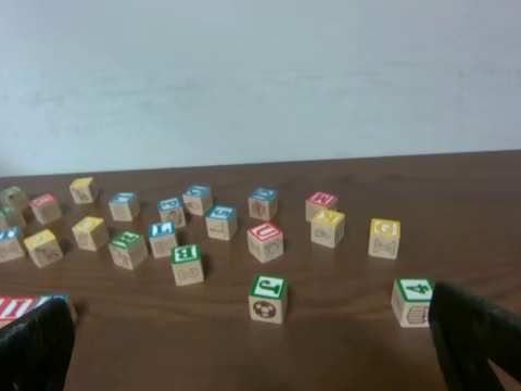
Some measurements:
<question>The block at (267, 293): still ahead of the fingertips after they advance 0.077 meters in the direction they face? (yes/no)</question>
<answer>yes</answer>
<question>The block at (267, 293), left or right of the fingertips, and how much? Reply in plain English.</question>
<answer>With respect to the gripper tips, the lateral displacement of the block at (267, 293) is 0.02 meters right.</answer>
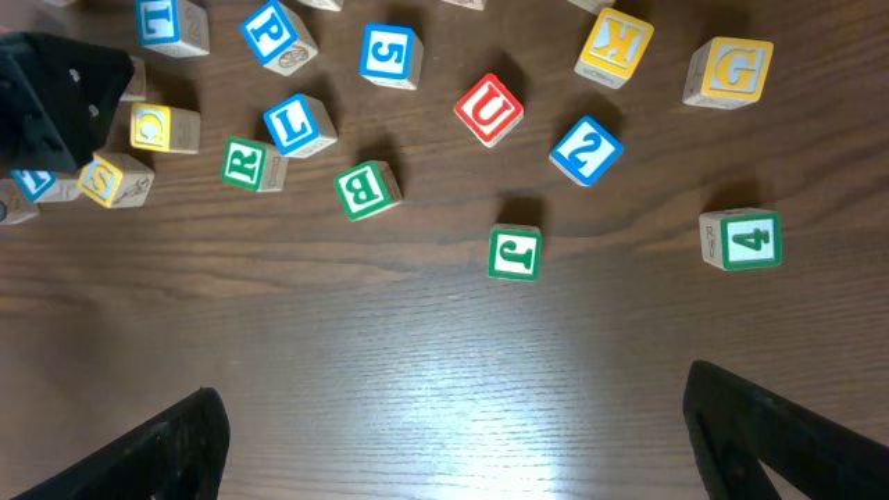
<question>The block at (621, 34): still ahead of the fingertips after they advance 0.25 meters in the direction they face? (yes/no)</question>
<answer>no</answer>
<question>The block at (621, 34), left or right of the fingertips, and how much? Reply in plain English.</question>
<answer>With respect to the gripper tips, the lateral displacement of the block at (621, 34) is 0.10 meters right.</answer>
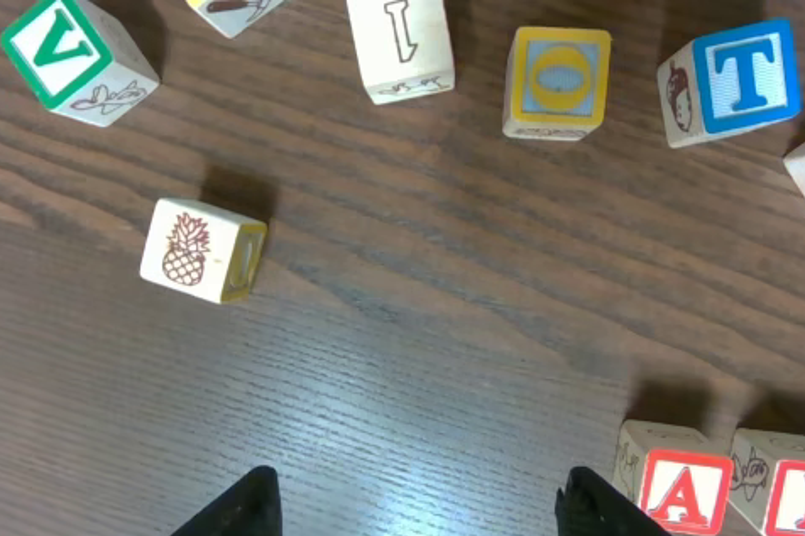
<question>The block at (78, 60): still ahead of the fingertips after they advance 0.1 meters in the direction they face? (yes/no)</question>
<answer>yes</answer>
<question>The block at (78, 60), left or right of the fingertips, and how much? Reply in plain English.</question>
<answer>With respect to the gripper tips, the lateral displacement of the block at (78, 60) is 0.11 meters left.</answer>
